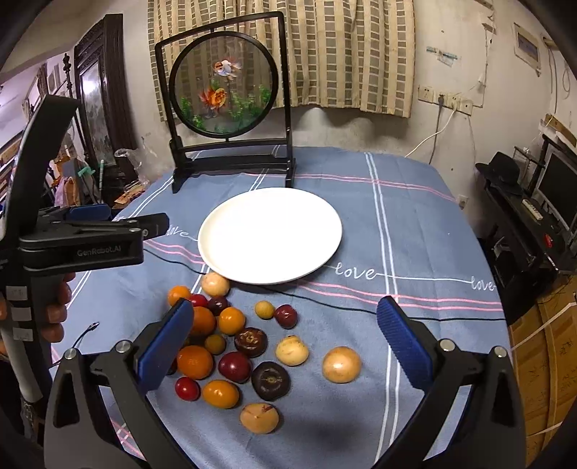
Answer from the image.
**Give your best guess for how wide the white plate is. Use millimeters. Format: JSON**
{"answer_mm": 253}

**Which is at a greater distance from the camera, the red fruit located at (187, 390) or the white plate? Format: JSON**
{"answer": "white plate"}

